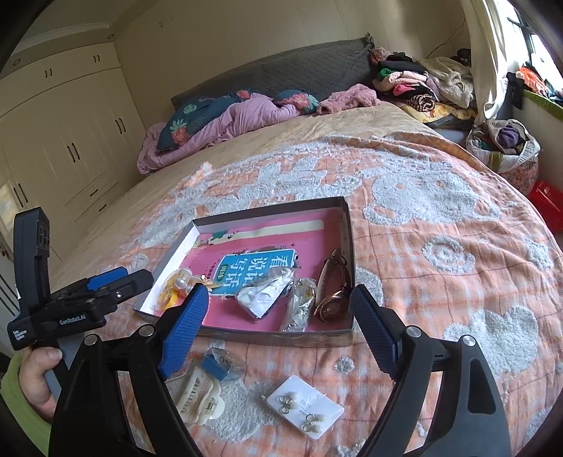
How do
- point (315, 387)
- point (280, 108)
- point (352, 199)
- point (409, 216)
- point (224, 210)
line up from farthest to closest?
point (280, 108)
point (224, 210)
point (352, 199)
point (409, 216)
point (315, 387)

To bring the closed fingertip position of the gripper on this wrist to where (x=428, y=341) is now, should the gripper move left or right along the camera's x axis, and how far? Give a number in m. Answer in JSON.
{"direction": "right", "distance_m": 0.058}

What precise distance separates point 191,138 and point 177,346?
162.5 cm

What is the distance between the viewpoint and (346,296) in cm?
20.6

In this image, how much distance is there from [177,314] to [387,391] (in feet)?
0.599

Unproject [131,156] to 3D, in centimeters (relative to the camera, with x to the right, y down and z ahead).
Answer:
(-187.1, -93.5, 214.3)

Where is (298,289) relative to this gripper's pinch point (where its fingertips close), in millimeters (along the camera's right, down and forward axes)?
(19, 28, 103)

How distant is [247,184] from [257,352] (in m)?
0.468

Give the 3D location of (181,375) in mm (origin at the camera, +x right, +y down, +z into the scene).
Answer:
(-119, 175, 199)

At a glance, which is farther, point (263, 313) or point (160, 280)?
point (160, 280)

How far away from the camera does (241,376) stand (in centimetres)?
19.4

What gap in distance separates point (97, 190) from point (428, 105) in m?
3.098

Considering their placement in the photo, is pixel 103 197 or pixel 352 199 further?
pixel 103 197

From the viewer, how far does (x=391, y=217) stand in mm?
310

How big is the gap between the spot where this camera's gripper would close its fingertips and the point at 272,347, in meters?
0.121

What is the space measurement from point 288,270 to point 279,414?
16.9 cm

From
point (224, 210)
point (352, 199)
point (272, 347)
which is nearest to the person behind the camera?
point (272, 347)

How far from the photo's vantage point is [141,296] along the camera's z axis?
0.277 metres

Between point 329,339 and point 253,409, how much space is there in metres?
0.109

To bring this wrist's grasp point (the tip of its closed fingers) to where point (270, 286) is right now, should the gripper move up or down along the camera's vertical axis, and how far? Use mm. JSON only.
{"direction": "down", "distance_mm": 27}

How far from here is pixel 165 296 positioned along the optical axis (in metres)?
0.296

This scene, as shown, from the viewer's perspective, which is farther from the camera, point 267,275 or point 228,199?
point 228,199

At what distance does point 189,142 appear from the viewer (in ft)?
4.612

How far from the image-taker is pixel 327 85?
61.35 inches

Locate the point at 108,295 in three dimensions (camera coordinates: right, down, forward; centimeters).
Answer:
(-12.8, 4.8, 11.8)

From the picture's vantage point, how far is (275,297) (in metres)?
0.241

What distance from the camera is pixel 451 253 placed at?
0.214 metres
